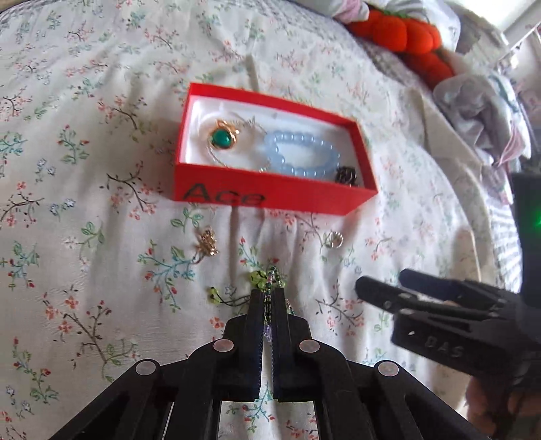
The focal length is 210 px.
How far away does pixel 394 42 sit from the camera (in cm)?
54.9

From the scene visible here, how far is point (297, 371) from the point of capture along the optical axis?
6.6cm

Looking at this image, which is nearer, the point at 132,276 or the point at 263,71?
the point at 132,276

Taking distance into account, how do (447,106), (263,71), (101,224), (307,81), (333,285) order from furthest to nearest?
(447,106) > (307,81) > (263,71) > (333,285) > (101,224)

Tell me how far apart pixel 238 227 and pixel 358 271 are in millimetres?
132

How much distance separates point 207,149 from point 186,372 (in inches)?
6.65

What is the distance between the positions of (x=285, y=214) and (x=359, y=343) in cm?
14.4

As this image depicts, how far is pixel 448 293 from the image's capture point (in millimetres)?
163

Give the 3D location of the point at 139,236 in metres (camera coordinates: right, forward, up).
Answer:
(-0.103, 0.174, -0.007)

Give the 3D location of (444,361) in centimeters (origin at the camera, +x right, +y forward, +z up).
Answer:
(8.5, 8.5, -6.6)

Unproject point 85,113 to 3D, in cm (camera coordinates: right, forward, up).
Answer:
(-19.2, 18.0, 11.8)

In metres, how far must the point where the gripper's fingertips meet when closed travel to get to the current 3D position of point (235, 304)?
0.070

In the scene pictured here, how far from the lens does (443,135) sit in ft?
1.446

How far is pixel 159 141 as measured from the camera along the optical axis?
20.9 centimetres

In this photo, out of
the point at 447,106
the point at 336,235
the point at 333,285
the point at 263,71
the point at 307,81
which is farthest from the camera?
the point at 447,106

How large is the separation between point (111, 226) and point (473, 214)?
1.939 ft

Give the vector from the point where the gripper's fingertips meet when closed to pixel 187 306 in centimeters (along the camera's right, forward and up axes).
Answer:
(-6.3, 4.1, -2.5)

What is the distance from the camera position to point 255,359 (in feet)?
0.230

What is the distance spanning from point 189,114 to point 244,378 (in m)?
0.195

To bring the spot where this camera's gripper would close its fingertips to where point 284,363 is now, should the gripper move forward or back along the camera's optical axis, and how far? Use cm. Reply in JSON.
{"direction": "back", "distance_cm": 6.2}

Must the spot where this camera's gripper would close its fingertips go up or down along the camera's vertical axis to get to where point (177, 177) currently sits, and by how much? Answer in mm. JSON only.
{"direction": "up", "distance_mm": 71}

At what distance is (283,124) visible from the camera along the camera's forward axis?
0.229m

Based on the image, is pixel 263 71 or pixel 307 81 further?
pixel 307 81

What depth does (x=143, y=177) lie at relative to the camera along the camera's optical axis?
7.49 inches

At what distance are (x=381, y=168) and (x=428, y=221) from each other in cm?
11.9

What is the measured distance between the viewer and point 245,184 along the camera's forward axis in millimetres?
187

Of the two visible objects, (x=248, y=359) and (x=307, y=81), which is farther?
(x=307, y=81)
